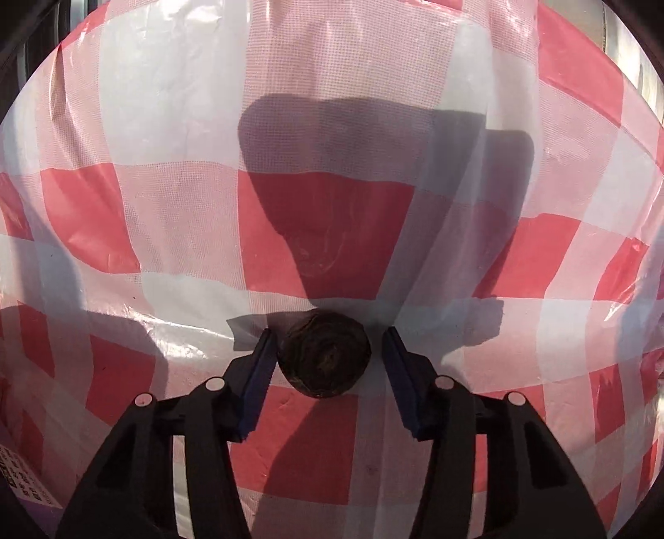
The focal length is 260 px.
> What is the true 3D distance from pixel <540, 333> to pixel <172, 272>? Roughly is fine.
Best guess: 0.20 metres.
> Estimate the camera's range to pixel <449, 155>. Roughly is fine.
The depth is 0.06 metres.
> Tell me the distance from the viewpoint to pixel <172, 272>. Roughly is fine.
Roughly 0.10 metres from the viewpoint.
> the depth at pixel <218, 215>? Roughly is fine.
0.08 metres from the camera.
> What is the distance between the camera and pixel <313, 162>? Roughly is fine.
0.07 metres or so.
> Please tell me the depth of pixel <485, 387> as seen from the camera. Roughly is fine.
About 0.10 metres from the camera.
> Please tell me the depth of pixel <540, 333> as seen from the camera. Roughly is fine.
Estimated at 0.11 metres.
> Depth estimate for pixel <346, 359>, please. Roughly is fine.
Pixel <346, 359> sits about 0.10 metres away.
